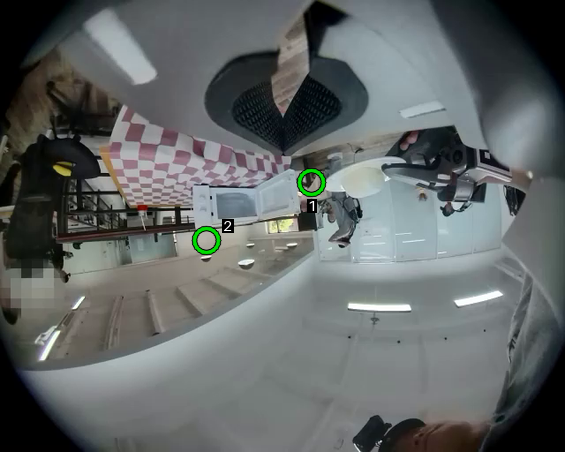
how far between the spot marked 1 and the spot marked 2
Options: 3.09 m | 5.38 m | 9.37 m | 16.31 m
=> 5.38 m
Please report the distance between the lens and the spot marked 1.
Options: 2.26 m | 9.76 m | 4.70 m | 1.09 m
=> 2.26 m
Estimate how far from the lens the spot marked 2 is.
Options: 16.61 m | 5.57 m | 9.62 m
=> 5.57 m
